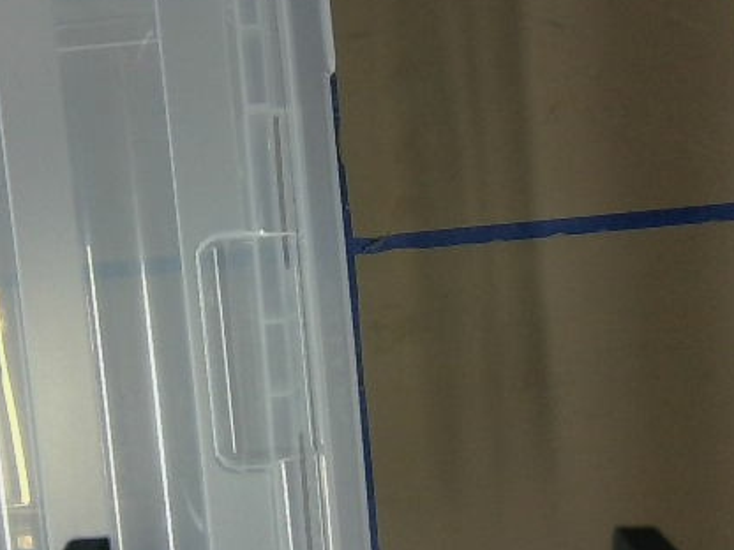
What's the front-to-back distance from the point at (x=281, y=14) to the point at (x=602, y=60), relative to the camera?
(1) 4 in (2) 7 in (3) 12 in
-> 2
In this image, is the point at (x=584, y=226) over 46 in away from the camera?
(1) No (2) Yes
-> 1
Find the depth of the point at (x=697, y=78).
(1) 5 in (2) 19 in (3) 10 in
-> 2
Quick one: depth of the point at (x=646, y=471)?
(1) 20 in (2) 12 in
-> 1
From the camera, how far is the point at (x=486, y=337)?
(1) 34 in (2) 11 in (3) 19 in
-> 3
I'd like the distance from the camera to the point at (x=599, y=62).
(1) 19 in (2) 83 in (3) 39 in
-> 1
